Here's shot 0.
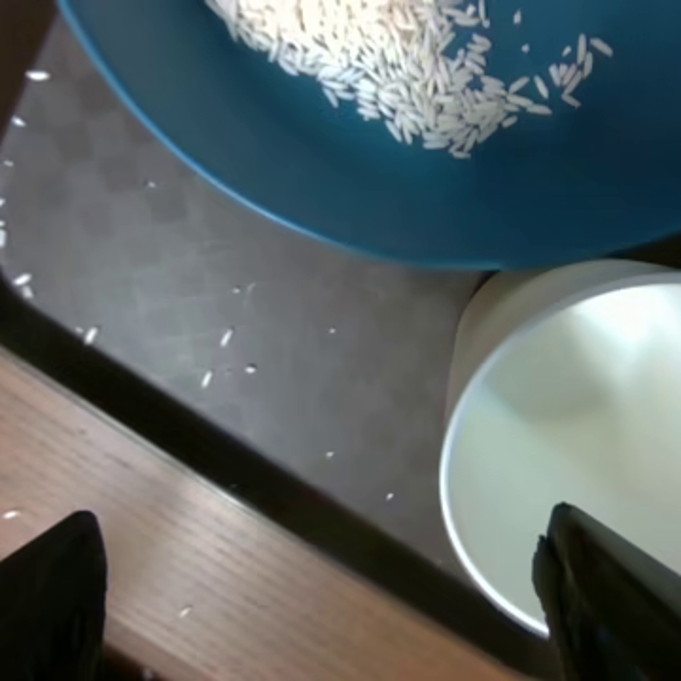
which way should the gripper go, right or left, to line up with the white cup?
Right
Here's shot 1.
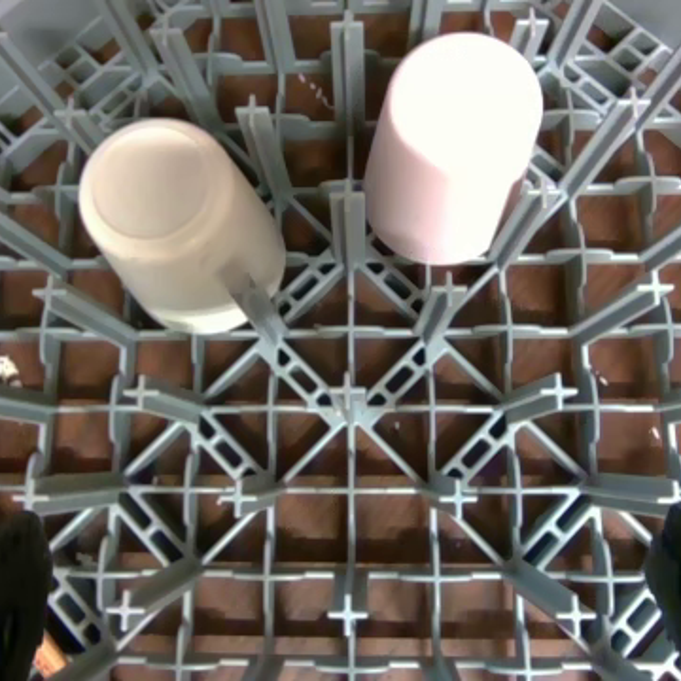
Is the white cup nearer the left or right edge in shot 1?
Right
